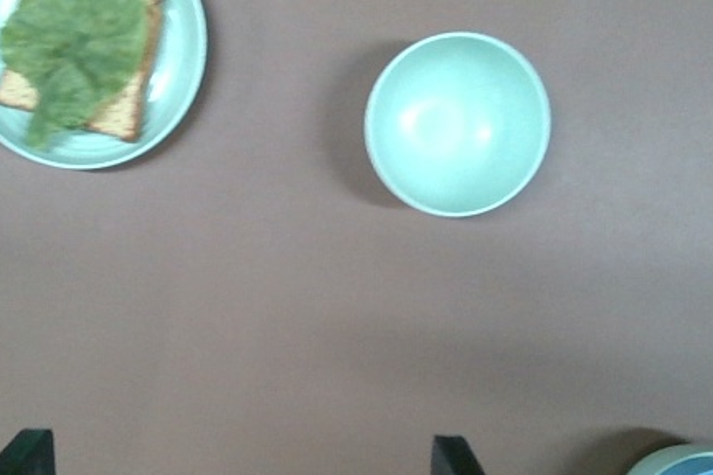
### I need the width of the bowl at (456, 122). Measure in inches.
About 5.5in

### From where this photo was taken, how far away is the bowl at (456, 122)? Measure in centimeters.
About 51.1cm

